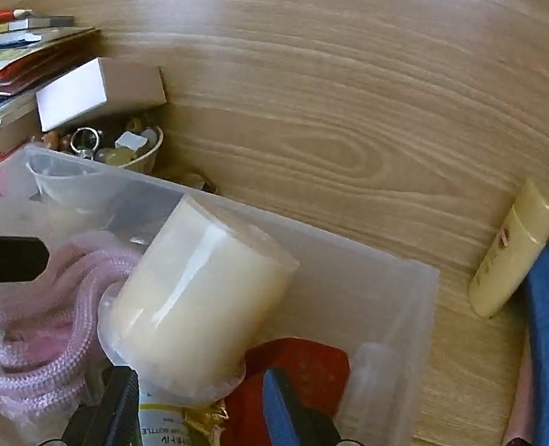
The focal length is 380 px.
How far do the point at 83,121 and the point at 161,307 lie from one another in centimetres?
18.6

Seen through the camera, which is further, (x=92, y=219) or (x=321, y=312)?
(x=92, y=219)

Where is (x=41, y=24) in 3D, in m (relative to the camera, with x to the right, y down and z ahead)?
(-0.175, -0.174, 0.239)

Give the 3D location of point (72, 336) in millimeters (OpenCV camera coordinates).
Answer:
(-89, 49, 146)

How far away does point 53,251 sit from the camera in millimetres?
174

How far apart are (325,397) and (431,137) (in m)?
0.185

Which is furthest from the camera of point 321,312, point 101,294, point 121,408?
point 321,312

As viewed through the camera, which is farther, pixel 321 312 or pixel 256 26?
pixel 256 26

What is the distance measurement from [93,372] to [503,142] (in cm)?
28.3

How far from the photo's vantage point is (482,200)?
25.6 centimetres

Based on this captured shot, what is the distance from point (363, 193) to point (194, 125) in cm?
14.3

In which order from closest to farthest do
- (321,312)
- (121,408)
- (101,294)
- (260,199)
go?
(121,408) → (101,294) → (321,312) → (260,199)

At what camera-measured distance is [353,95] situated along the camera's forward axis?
25.2 cm

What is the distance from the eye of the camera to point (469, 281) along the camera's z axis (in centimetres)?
27.9

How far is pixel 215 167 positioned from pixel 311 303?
0.163m

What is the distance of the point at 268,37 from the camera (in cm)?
24.6

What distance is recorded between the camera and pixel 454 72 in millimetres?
219

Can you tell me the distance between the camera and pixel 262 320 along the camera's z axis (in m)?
0.140

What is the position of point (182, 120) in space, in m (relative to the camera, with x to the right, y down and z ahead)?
(-0.072, -0.086, 0.300)

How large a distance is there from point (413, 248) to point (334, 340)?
13.0cm

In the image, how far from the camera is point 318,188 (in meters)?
0.297

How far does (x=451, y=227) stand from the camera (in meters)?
0.276

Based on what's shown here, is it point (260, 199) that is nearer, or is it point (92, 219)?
point (92, 219)
